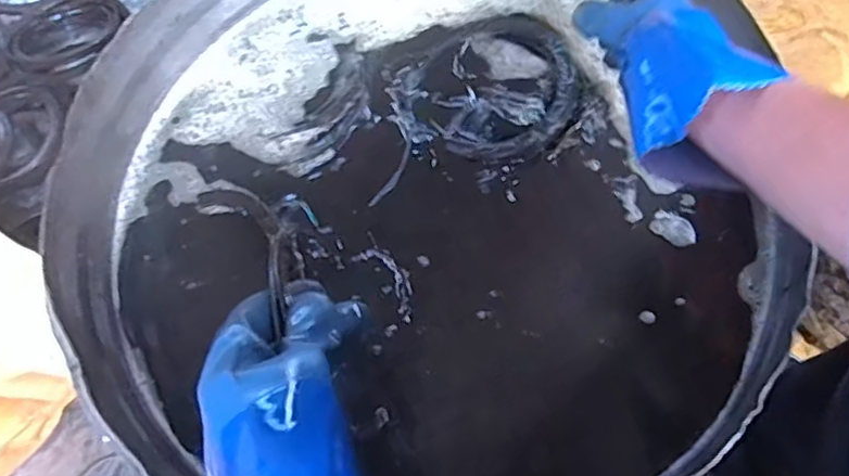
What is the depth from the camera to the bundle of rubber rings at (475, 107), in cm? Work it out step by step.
Edges: (406, 94), (585, 94)
True size across the view: about 16.6 cm
Size in pixels = 585 - 406 = 179 px
Focal length: about 670 px
Depth = focal length * true size / size in pixels = 670 * 16.6 / 179 = 62.1 cm
